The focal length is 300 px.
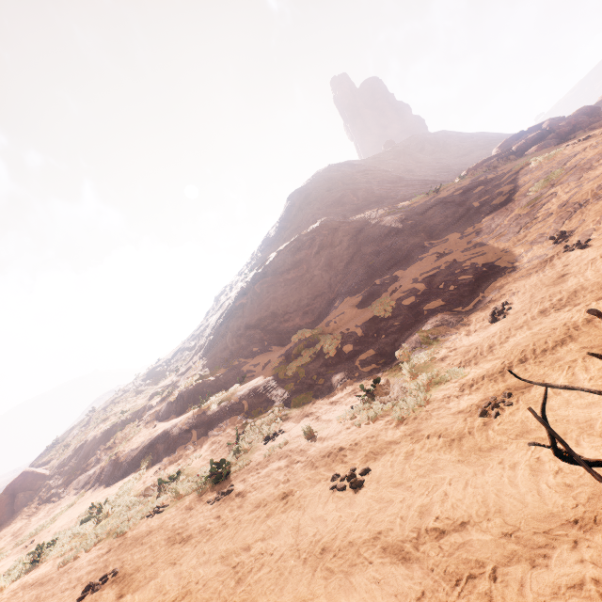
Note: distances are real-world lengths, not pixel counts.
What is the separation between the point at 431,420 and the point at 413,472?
5.07 ft

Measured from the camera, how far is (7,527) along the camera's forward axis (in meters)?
20.9

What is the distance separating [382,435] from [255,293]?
18.4 metres

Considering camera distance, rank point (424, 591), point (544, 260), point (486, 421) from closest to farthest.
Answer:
point (424, 591), point (486, 421), point (544, 260)

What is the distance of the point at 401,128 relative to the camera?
7831 cm

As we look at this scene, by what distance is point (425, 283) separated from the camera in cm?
1198

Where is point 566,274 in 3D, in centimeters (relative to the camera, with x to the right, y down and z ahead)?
(682, -69, 772)

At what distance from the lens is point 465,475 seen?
4.03 metres

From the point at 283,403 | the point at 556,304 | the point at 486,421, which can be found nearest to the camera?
the point at 486,421

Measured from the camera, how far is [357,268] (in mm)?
18750

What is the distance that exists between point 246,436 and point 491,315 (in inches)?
364

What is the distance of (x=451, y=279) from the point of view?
444 inches

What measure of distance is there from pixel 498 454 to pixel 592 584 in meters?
1.92

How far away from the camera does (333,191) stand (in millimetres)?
36094

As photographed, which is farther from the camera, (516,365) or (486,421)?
(516,365)

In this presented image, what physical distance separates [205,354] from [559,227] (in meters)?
21.7

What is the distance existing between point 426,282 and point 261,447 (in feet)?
28.5

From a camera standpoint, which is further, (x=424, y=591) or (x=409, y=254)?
(x=409, y=254)

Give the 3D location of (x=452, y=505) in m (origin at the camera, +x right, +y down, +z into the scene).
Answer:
(1.83, 2.47, 3.63)

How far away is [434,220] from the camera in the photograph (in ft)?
54.6

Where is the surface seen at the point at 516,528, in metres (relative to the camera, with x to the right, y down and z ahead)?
(2.13, 2.24, 2.97)

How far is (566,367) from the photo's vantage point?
16.4ft

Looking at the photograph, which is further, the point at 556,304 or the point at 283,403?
the point at 283,403
